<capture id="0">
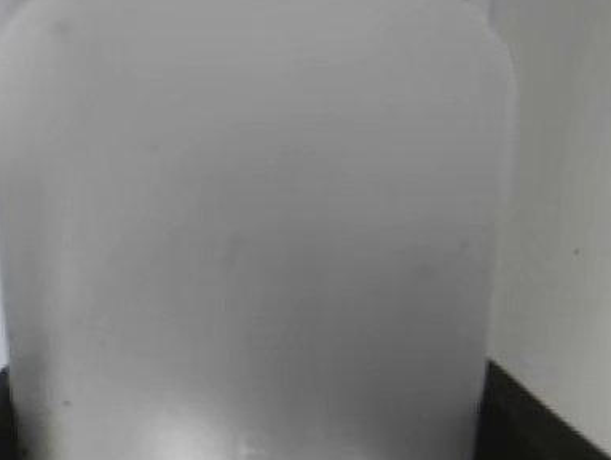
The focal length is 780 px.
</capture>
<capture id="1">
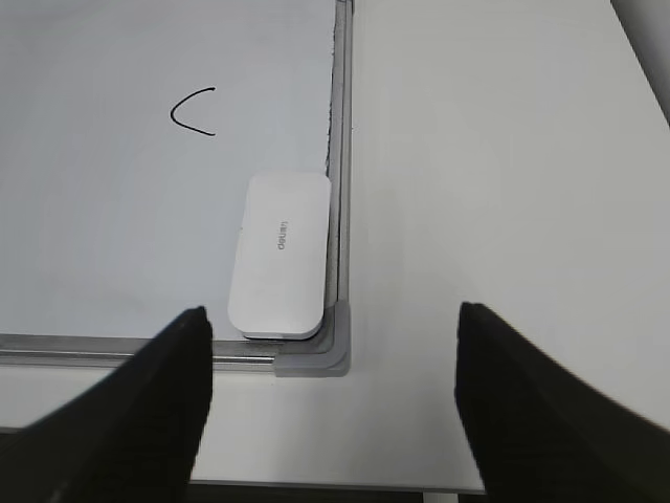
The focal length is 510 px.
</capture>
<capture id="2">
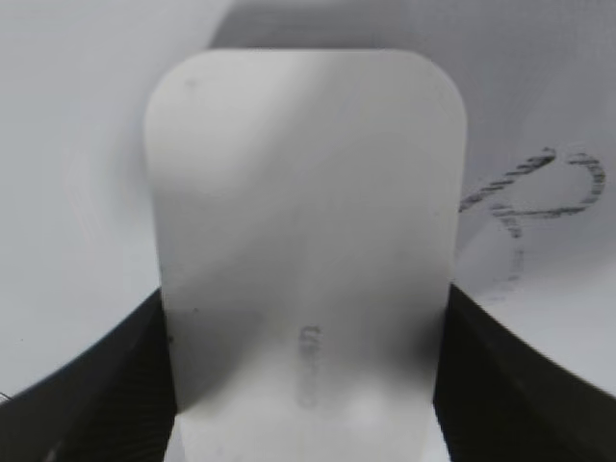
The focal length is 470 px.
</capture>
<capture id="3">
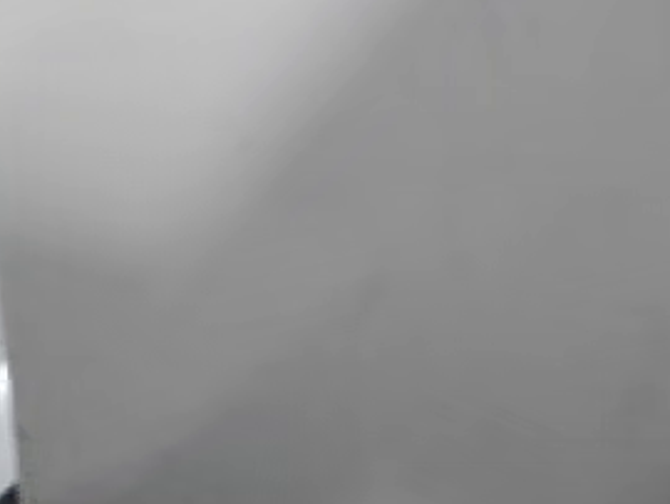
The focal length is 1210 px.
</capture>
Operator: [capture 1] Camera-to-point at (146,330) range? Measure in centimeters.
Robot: 34.4 centimeters
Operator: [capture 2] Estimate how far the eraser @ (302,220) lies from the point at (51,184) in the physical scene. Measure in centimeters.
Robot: 8.0 centimeters
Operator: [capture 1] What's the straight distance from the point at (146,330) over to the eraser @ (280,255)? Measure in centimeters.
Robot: 10.2 centimeters
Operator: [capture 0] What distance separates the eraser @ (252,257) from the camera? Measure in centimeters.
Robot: 9.6 centimeters
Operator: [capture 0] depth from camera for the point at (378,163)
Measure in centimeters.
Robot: 9.4 centimeters
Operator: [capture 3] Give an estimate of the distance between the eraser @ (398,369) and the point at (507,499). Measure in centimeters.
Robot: 1.5 centimeters
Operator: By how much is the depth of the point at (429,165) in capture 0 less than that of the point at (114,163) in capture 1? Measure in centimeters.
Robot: 33.5 centimeters
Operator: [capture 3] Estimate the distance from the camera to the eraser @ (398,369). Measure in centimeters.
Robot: 9.5 centimeters
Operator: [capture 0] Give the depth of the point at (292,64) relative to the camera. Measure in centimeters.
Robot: 9.0 centimeters
